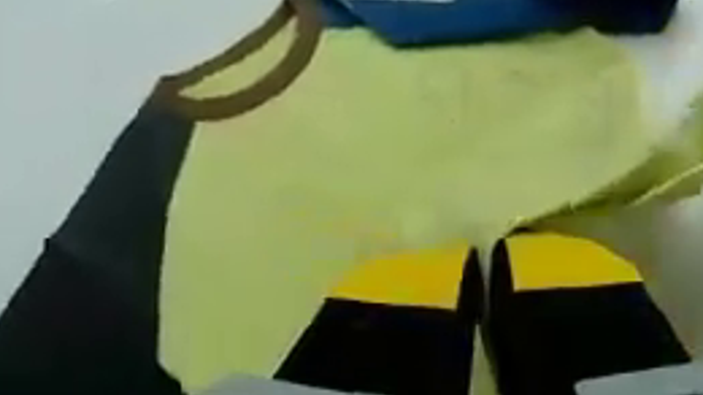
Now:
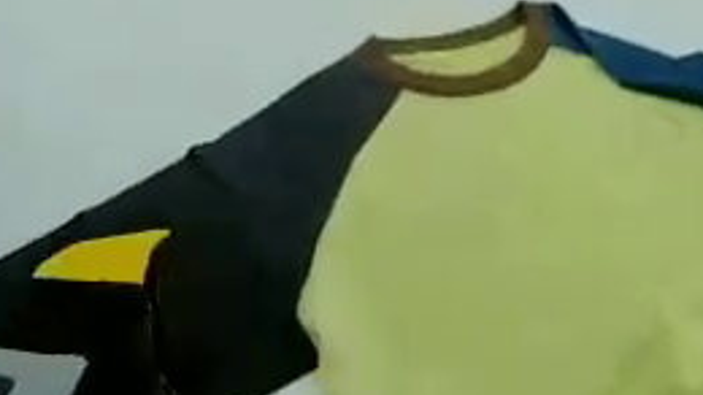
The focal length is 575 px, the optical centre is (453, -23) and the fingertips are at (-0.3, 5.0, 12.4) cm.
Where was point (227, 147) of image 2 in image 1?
[72, 227]
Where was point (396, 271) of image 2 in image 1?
[225, 296]
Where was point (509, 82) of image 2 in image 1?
[289, 80]
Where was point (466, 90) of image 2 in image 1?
[251, 102]
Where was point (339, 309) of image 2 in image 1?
[190, 346]
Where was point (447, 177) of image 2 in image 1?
[249, 193]
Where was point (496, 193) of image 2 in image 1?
[294, 194]
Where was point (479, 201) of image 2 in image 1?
[281, 207]
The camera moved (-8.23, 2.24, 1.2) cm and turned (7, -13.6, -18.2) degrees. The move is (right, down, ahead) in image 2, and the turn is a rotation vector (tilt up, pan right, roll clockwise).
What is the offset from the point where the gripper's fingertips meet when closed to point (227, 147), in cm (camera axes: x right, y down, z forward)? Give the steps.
In image 1: (72, 227)
Lens distortion: too large to triangulate
Estimated depth ≈ 29.8 cm
Right of the camera ≈ -12.8 cm
Down from the camera ≈ 9.7 cm
Offset = (right, down, depth) − fingertips = (-12.8, 9.7, 29.8) − (-0.3, 5.0, 12.4) = (-12.5, 4.7, 17.4) cm
Is that point where the fingertips would close? no
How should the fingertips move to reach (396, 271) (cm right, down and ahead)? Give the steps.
In image 1: (225, 296)
Lens distortion: too large to triangulate
Estimated depth ≈ 24.2 cm
Right of the camera ≈ -2.7 cm
Down from the camera ≈ 13.7 cm
Offset = (right, down, depth) − fingertips = (-2.7, 13.7, 24.2) − (-0.3, 5.0, 12.4) = (-2.4, 8.7, 11.8) cm
Is that point where the fingertips would close? no
